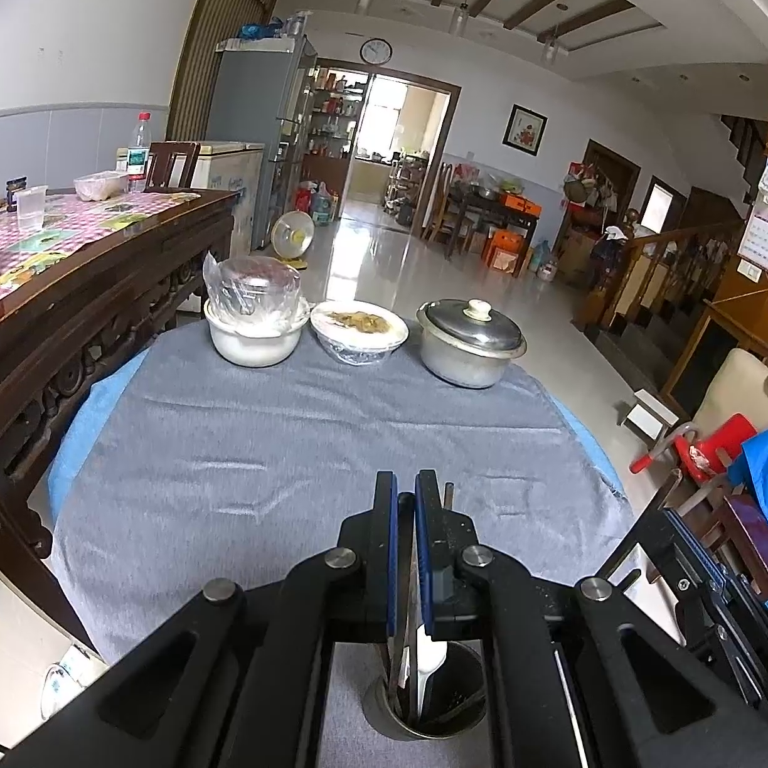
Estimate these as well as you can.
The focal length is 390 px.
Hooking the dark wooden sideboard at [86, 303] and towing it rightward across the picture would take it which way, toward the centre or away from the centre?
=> Toward the centre
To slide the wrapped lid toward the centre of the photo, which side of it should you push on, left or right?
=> Left
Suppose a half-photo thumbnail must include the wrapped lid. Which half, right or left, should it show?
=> Left
